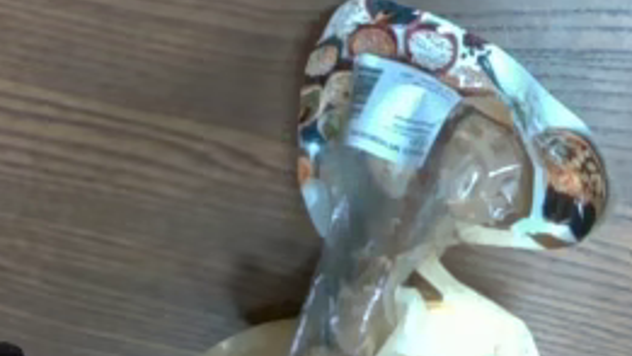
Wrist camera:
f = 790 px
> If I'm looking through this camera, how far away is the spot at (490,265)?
13.1 inches.
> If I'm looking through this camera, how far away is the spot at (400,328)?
11.6 inches.
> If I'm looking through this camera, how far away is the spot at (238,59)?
13.1 inches.
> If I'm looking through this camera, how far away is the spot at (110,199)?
13.8 inches.
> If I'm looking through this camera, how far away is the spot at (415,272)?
11.9 inches.
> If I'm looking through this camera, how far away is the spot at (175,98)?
13.4 inches.
